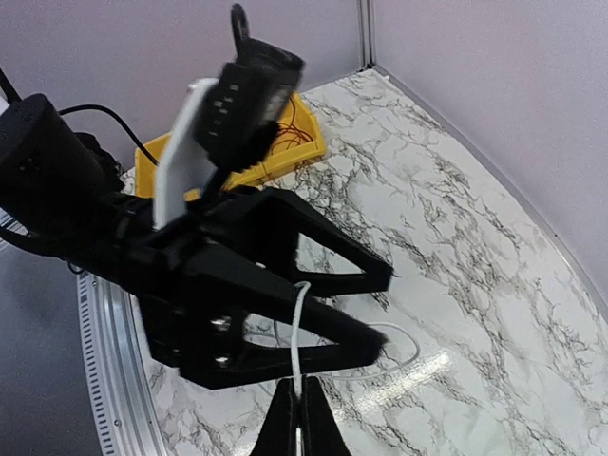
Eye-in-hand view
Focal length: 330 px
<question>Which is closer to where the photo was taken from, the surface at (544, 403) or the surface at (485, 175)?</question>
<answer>The surface at (544, 403)</answer>
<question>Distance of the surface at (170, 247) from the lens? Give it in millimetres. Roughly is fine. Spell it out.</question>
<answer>One hundred thirty-two millimetres</answer>
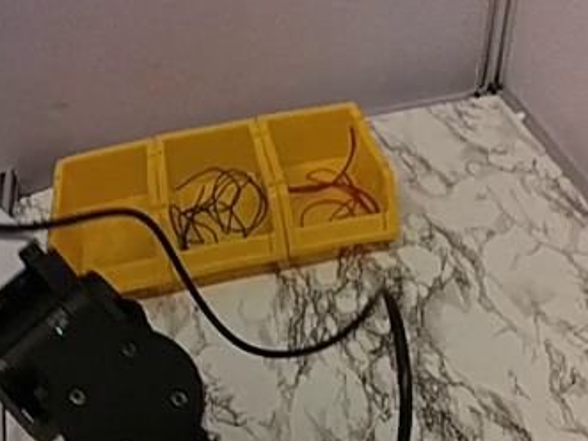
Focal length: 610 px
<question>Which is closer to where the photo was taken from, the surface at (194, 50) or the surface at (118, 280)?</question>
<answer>The surface at (118, 280)</answer>
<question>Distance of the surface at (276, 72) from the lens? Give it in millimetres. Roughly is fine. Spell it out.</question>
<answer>Eight hundred thirty-five millimetres</answer>
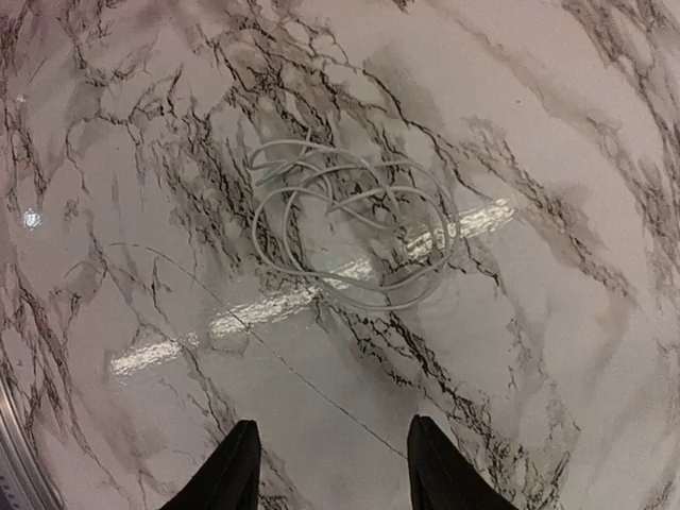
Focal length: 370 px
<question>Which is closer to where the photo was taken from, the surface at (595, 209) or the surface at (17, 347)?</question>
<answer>The surface at (595, 209)</answer>
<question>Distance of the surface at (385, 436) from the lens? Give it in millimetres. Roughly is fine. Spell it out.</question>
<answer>One hundred sixty-two millimetres</answer>
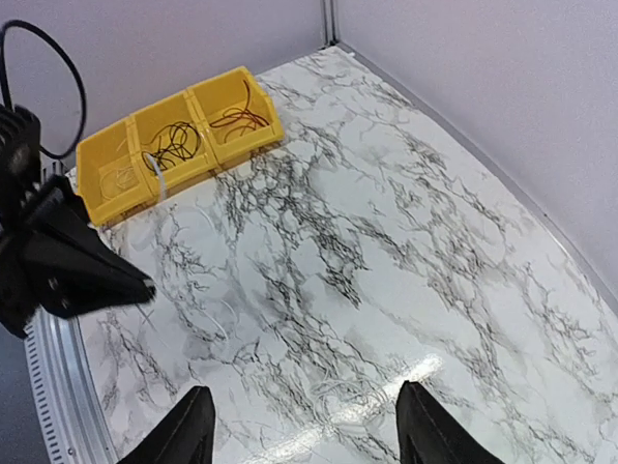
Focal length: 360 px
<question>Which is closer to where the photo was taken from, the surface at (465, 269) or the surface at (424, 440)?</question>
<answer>The surface at (424, 440)</answer>
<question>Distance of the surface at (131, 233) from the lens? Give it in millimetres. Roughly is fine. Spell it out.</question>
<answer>Five hundred forty-four millimetres</answer>
